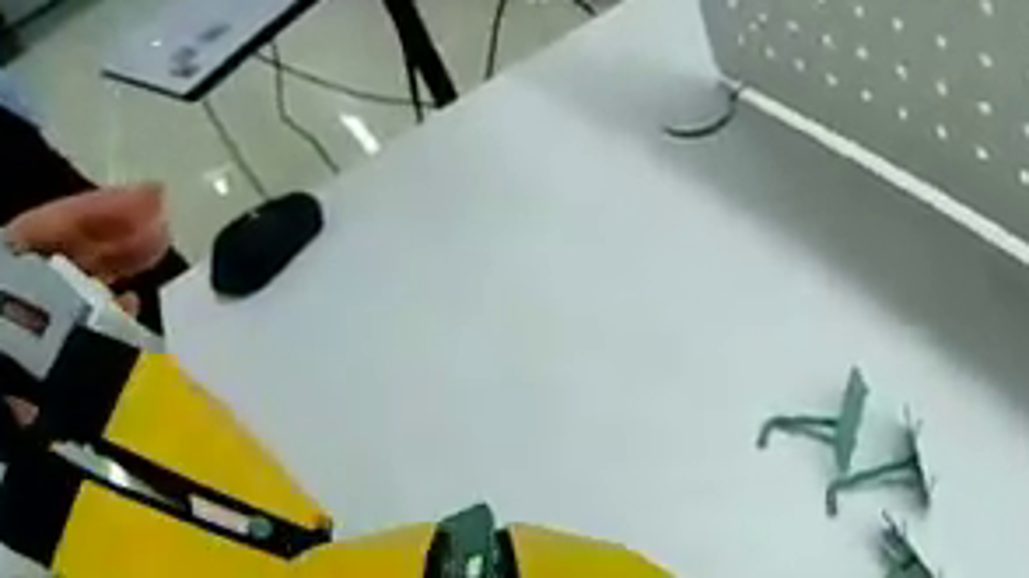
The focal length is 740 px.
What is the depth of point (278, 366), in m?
0.441
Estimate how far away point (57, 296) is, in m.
0.149
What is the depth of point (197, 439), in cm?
12.5
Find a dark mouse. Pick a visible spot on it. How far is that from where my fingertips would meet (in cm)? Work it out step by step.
Where the fingertips would meet: pixel (531, 486), depth ≈ 12.8 cm
Dark mouse: pixel (260, 243), depth ≈ 51.6 cm
Forward = object depth − fingertip depth = 51.6 − 12.8 = 38.8 cm
Right of the fingertips ≈ -16.2 cm
Down from the fingertips ≈ -1.3 cm
Distance = √(forward² + right² + down²) = √(38.8² + (-16.2)² + (-1.3)²) = 42.1 cm
